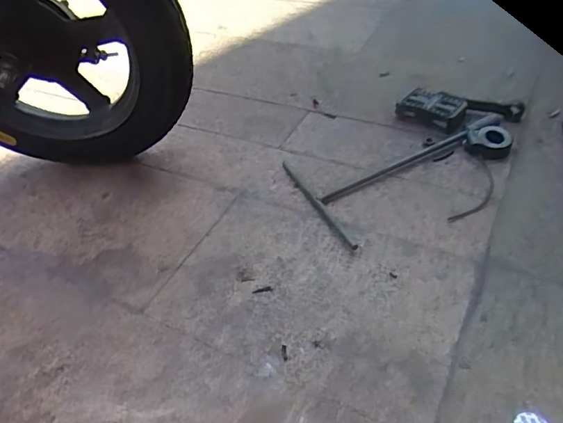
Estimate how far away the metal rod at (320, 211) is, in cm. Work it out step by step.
Edges: (282, 163), (356, 249)
Physical size ≈ 14.4 cm
Size in the image = √((356 − 282)² + (249 − 163)²) = 113 px
Focal length ≈ 460 px
Depth = focal length × physical size / size in the image = 460 × 14.4 / 113 = 58.6 cm
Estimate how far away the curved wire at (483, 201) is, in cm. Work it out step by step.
Edges: (483, 159), (448, 222)
Physical size ≈ 9.0 cm
Size in the image = √((483 − 448)² + (222 − 159)²) = 72 px
Depth = focal length × physical size / size in the image = 460 × 9.0 / 72 = 57.5 cm
